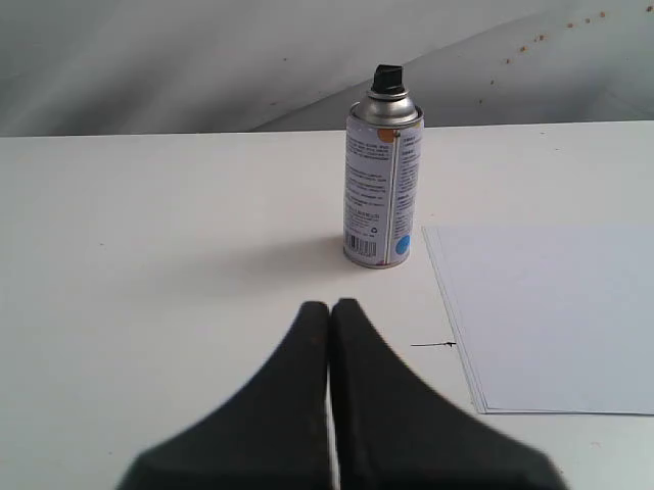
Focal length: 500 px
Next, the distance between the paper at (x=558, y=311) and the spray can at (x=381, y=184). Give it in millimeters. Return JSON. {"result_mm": 166}
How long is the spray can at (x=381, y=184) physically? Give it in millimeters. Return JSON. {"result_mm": 165}
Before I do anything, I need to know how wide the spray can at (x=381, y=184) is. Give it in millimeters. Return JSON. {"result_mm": 57}
